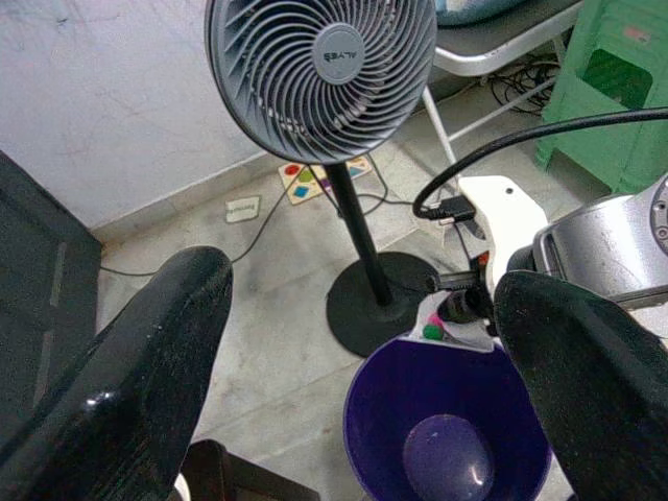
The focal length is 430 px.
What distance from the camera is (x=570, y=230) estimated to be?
0.21 metres

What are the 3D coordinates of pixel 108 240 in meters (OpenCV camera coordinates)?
(-0.715, -0.022, 1.325)

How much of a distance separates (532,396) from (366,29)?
0.45 metres

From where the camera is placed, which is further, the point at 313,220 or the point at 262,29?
the point at 313,220

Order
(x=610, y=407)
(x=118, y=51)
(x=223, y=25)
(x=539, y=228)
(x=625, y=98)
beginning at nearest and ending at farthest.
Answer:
(x=610, y=407) < (x=539, y=228) < (x=223, y=25) < (x=625, y=98) < (x=118, y=51)

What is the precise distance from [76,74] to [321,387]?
0.94 metres

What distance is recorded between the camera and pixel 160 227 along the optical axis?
1331 mm

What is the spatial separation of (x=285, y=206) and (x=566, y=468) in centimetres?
120.1

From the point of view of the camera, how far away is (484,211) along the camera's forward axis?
0.27 metres

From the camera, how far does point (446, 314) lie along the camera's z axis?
0.35 meters

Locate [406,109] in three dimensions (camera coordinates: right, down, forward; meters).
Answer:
(0.086, -0.171, 0.523)

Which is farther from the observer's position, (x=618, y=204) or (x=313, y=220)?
(x=313, y=220)

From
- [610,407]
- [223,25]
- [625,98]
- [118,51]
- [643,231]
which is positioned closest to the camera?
[610,407]

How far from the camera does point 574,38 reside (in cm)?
86.2

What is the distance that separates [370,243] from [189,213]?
2.470ft

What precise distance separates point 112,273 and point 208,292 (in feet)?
4.38

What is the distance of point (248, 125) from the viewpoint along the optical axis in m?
0.45

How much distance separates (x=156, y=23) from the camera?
1.00 meters

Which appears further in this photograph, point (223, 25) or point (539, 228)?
point (223, 25)

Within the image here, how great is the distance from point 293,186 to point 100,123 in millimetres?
538

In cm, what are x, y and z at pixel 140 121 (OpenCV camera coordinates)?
(-52.7, -33.8, 113.8)

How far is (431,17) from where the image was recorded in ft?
1.56

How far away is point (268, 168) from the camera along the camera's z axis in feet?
4.42
